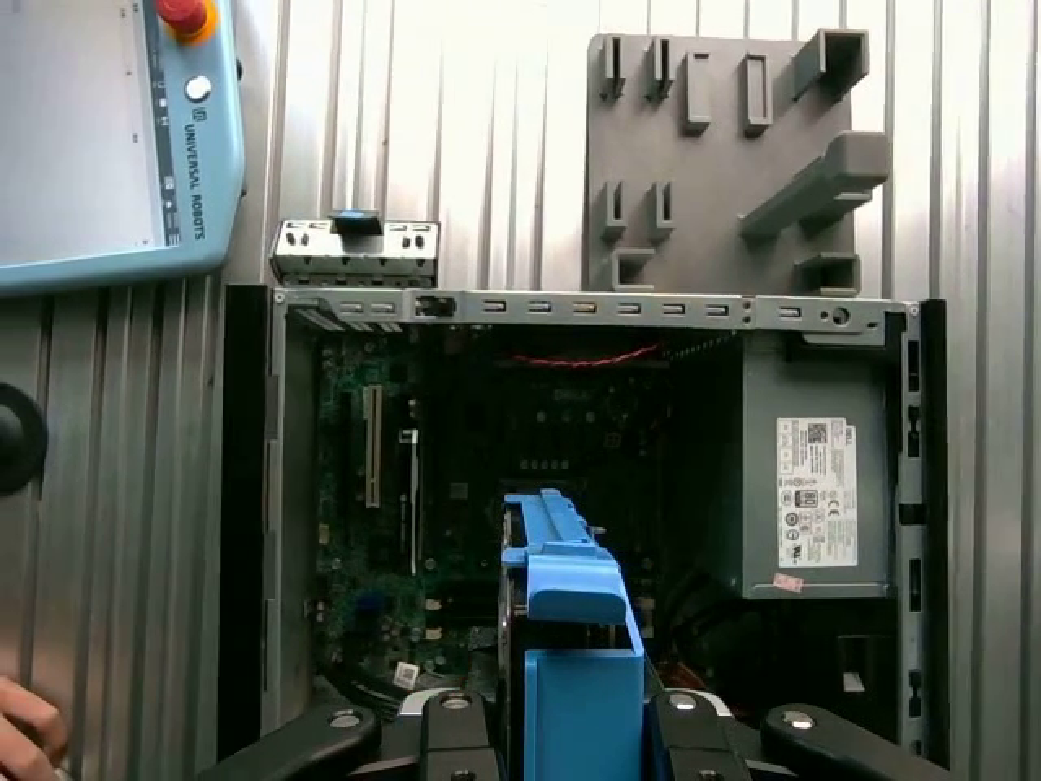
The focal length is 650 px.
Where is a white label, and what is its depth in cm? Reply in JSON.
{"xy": [815, 474], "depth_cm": 33.3}
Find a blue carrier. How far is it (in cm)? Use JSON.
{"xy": [574, 650], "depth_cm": 11.3}
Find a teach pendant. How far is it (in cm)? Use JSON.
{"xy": [100, 147], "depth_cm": 44.1}
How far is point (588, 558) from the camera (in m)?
0.123
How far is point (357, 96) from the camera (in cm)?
48.6
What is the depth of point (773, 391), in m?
0.333
